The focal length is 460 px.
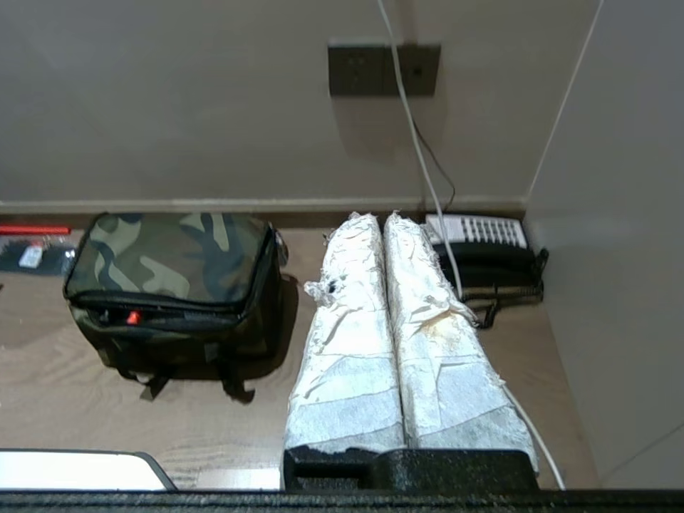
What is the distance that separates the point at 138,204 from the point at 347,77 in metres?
0.53

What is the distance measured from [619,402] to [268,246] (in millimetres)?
564

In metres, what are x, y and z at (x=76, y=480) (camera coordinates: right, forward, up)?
(-0.271, 0.466, -0.229)

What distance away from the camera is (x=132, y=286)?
715mm

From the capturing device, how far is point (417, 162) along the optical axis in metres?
0.89

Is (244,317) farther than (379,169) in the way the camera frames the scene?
No

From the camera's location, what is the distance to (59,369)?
809mm

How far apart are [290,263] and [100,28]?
0.51 meters

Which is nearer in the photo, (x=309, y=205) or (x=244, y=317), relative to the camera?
(x=244, y=317)

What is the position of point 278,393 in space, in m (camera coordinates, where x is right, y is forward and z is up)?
(-0.106, 0.776, -0.232)

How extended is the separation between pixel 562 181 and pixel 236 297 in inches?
22.78

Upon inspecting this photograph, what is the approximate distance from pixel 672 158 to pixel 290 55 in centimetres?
53.8

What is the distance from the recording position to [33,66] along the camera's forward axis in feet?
2.42

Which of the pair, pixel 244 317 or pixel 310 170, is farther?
pixel 310 170

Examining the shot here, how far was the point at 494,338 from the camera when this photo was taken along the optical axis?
2.725 ft

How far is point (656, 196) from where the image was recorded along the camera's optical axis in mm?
543

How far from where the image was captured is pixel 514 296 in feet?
2.85

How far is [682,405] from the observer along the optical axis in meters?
0.50

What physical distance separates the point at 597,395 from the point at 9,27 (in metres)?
1.04

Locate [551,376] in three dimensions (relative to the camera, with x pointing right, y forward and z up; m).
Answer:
(0.358, 0.782, -0.205)

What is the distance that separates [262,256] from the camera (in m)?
0.75
